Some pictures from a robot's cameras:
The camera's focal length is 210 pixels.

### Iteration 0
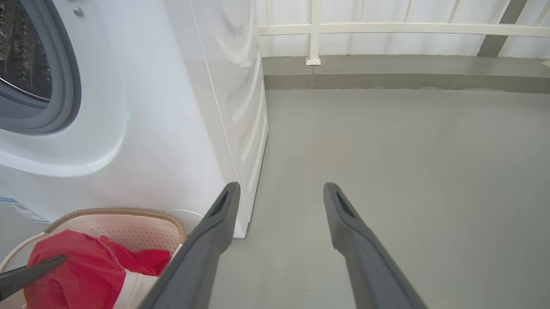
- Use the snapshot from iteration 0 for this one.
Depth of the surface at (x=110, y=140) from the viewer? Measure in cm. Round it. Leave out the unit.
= 29

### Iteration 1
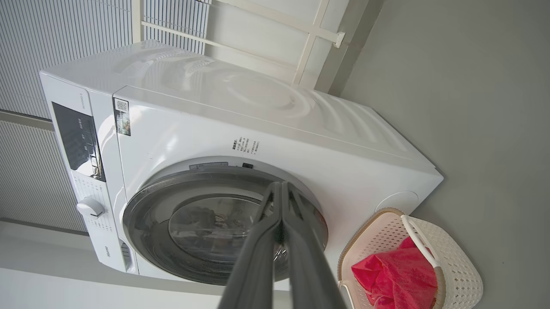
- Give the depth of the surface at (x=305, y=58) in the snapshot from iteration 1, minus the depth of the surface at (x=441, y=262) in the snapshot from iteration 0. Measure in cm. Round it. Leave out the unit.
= 66
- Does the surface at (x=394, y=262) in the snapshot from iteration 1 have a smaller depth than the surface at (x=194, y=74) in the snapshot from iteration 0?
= no
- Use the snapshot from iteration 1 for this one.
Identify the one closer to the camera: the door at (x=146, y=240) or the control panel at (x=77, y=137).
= control panel
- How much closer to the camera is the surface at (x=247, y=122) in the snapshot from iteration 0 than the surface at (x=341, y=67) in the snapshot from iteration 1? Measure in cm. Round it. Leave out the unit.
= 59
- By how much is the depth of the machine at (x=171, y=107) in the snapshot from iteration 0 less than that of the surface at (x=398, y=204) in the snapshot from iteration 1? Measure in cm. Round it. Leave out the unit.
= 26
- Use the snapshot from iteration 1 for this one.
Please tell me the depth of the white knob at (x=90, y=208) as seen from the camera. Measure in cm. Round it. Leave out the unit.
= 45
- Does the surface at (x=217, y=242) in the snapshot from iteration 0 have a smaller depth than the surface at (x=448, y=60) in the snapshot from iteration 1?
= yes
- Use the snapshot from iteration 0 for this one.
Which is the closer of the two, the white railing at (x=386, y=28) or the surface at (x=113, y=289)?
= surface at (x=113, y=289)
